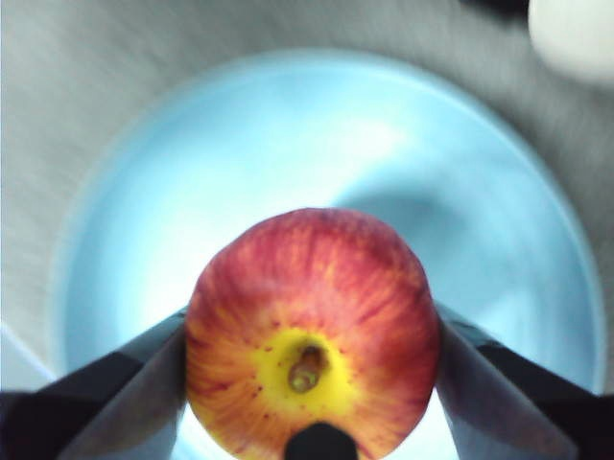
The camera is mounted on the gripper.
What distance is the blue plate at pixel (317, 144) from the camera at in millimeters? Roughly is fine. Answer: 182 mm
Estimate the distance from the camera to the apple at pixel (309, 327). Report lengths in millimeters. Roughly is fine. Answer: 94 mm
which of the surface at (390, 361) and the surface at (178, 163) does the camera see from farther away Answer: The surface at (178, 163)
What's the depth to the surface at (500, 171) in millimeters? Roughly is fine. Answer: 158 mm
